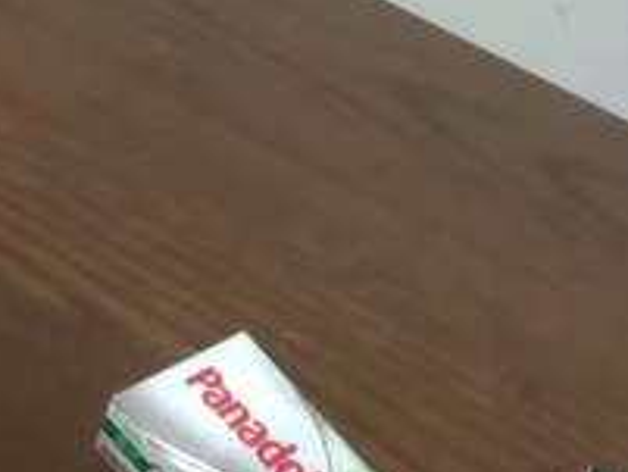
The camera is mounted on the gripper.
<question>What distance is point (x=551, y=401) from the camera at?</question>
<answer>0.387 m</answer>
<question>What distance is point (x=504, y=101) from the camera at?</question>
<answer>0.562 m</answer>
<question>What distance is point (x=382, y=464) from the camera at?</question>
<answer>0.333 m</answer>
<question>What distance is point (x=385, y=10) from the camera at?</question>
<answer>0.596 m</answer>
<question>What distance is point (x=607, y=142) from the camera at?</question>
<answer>0.570 m</answer>
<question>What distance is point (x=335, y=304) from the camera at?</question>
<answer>0.383 m</answer>
